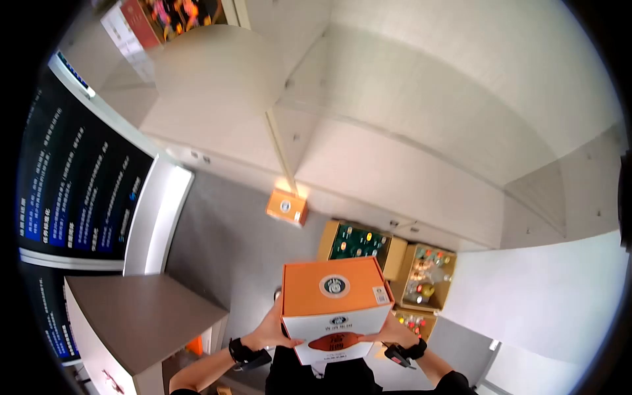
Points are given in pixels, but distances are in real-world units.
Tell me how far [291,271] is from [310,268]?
0.034m

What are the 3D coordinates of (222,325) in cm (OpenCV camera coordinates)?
(-64.5, 77.5, 96.1)

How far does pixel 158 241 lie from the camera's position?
3.631 feet

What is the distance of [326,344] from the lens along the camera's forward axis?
319mm

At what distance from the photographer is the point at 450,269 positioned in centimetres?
106.1

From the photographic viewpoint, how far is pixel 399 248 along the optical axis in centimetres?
110.9

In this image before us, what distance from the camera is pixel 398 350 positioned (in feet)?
1.098

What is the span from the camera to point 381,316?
0.286m

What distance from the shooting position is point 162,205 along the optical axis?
3.843ft

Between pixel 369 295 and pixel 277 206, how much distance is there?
2.467 ft

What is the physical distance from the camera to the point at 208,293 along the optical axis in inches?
44.30

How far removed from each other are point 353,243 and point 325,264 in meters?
0.768

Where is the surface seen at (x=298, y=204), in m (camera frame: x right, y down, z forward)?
(-0.138, 0.018, 0.983)

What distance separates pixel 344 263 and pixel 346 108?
0.617 metres

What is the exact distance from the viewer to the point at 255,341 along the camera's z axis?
30.5cm

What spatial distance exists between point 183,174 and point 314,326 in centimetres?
151.3

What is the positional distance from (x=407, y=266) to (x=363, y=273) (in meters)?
0.914

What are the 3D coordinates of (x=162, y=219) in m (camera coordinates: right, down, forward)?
(-1.224, 0.137, 1.144)
